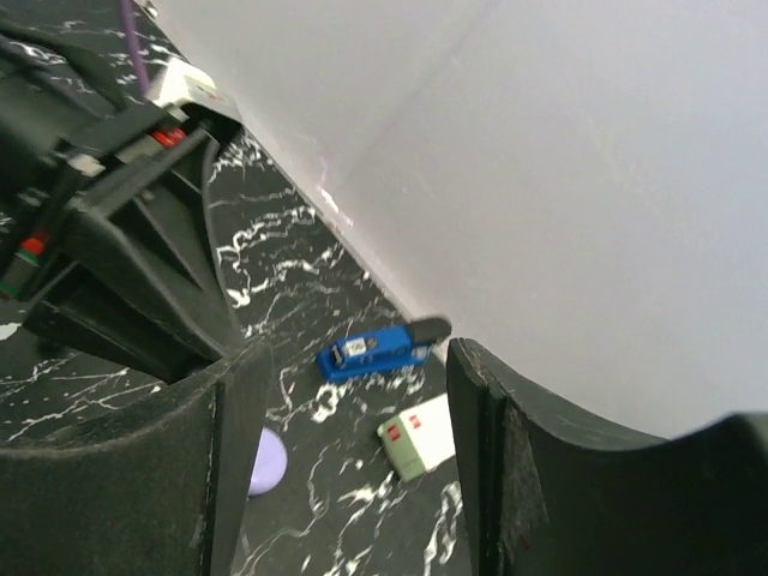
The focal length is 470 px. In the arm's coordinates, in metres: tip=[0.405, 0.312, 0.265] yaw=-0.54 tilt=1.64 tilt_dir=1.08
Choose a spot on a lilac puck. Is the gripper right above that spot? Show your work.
Lilac puck: at (270, 465)
Where the gripper would land: (156, 550)
Error right in the picture ≈ 0.059 m
Error up in the picture ≈ 0.062 m
Picture right, in the arm's axes = (cos(yaw), sin(yaw)) = (cos(-0.54), sin(-0.54)) = (0.858, -0.514)
Picture up, in the arm's axes = (-sin(yaw), cos(yaw)) = (0.514, 0.858)
Move = error right * picture right + error up * picture up = 0.059 * (0.858, -0.514) + 0.062 * (0.514, 0.858) = (0.082, 0.023) m
New position = tip + move = (0.405, 0.312) + (0.082, 0.023) = (0.487, 0.335) m
Length of the move = sqrt(0.082^2 + 0.023^2) = 0.085 m
Lined up (within 0.02 m)? 0.085 >= 0.02, so no
